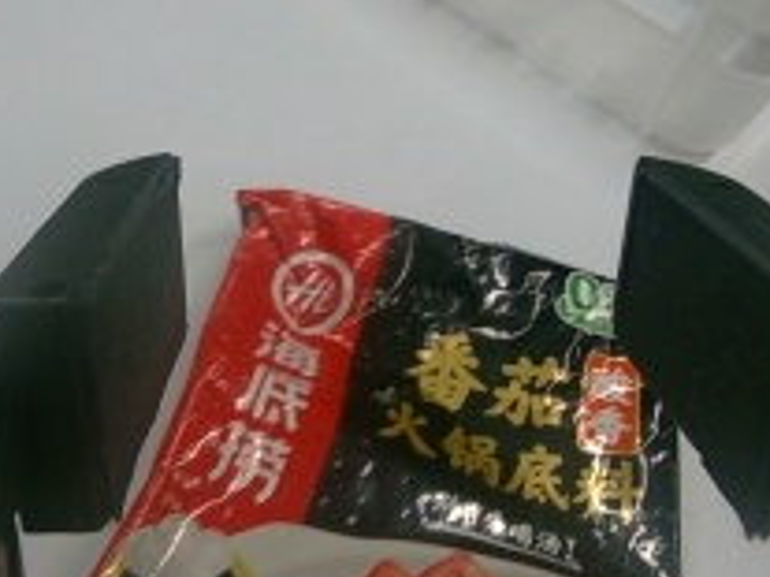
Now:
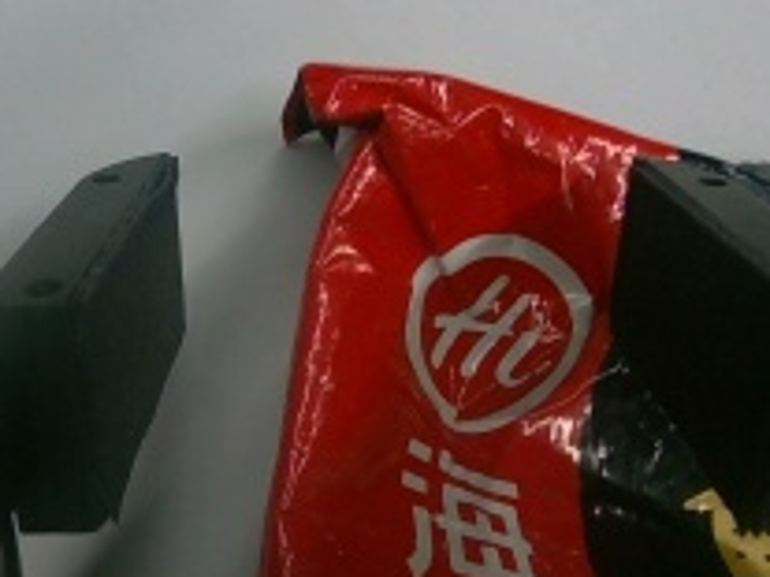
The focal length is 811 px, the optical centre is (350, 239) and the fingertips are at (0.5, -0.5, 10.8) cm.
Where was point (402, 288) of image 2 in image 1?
[270, 270]
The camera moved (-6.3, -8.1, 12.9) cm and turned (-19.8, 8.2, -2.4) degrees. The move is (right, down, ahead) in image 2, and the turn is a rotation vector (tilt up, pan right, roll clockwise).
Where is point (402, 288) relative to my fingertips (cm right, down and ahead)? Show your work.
Same point in image 1: (270, 270)
Lens distortion: small
Corrected for the turn = (270, 270) rotated by (19.8, -8.2, 2.4) degrees = (147, -28)
Parallax in y = -28 - 288 = -316 px
Pixels from centre = -28 - 239 = -267 px
Depth = (focal length * move down - pixels from centre * move ahead) / parallax = (811 * (-8.1) - (-267) * 12.9) / (-316) = (-6569.1 - (-3444.3)) / (-316) = -3124.8 / (-316) = 9.9 cm
Right of the camera = (x - centre x) * depth / focal length = (402 - 350) * 9.9 / 811 = 0.6 cm
Down from the camera = (y - centre y) * depth / focal length = (288 - 239) * 9.9 / 811 = 0.6 cm
From the fingertips = (right, down, depth) - fingertips = (0.6, 0.6, 9.9) - (0.5, -0.5, 10.8) = (0.1, 1.1, -0.9) cm
Would closing now pinch that exact spot? yes
